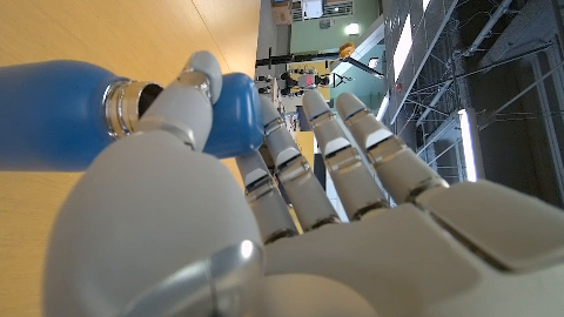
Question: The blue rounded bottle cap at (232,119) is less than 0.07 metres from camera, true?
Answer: No.

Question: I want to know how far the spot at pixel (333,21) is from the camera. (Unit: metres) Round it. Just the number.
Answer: 5.53

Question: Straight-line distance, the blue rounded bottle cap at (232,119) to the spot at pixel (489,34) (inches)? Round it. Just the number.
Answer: 200

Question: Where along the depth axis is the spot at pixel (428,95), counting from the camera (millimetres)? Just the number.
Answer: 4796

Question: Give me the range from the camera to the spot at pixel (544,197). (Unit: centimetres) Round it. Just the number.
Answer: 368

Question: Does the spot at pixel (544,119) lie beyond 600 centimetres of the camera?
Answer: No.

